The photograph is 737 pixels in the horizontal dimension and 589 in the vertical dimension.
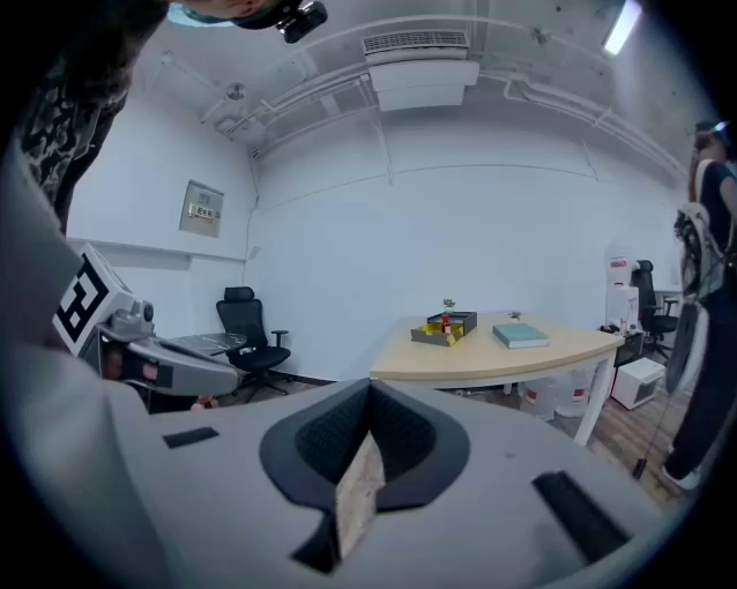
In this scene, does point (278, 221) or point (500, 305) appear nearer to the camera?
point (500, 305)

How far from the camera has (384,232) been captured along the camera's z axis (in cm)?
156.9

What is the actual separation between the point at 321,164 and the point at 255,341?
7.169 ft

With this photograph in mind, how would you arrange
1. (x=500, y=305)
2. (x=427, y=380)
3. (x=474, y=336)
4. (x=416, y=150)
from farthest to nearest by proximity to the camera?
1. (x=416, y=150)
2. (x=500, y=305)
3. (x=474, y=336)
4. (x=427, y=380)

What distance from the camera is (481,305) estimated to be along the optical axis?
1.367 metres

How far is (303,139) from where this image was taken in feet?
5.879

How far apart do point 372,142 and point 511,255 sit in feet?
6.049

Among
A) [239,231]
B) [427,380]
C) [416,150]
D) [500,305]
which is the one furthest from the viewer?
[239,231]

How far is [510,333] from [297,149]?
286.1 centimetres

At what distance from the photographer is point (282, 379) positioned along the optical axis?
74.45 inches

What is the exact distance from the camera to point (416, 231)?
149.4cm

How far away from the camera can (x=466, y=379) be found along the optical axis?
46.0 cm

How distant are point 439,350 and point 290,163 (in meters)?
2.621

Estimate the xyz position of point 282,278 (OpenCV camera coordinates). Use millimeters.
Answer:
(-992, -178, 1886)

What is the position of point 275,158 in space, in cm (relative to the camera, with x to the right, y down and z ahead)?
(-131.7, -191.3, 191.2)

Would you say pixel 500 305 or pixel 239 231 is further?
pixel 239 231

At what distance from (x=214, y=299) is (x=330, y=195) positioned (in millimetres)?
1708

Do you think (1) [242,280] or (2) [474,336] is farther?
(1) [242,280]

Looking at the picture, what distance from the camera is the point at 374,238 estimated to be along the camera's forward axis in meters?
1.594

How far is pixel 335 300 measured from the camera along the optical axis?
1716mm

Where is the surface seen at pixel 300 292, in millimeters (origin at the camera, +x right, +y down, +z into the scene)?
(-734, -18, 1824)

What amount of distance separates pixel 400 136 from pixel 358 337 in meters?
2.189

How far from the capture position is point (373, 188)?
1583 mm
